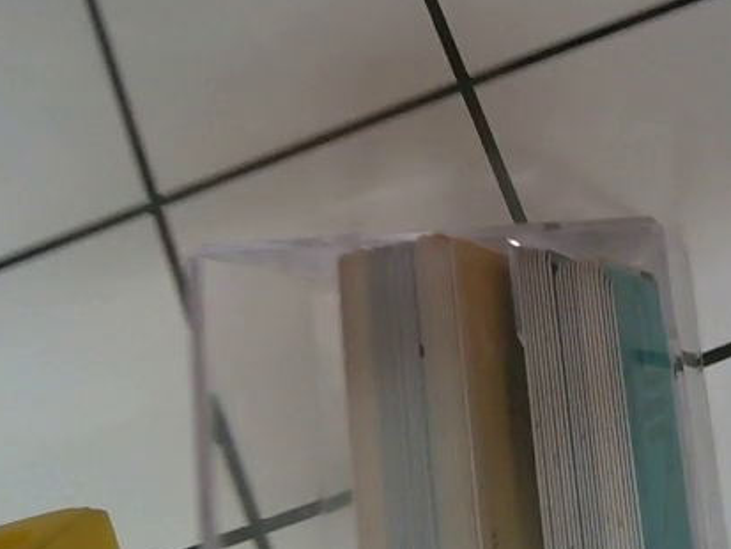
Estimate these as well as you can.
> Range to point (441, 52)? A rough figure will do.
Roughly 21 centimeters.
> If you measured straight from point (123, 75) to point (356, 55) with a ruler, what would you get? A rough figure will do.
Roughly 7 centimeters.
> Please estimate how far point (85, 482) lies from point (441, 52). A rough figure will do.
Roughly 16 centimeters.
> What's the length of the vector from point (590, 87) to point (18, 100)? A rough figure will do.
Roughly 18 centimeters.
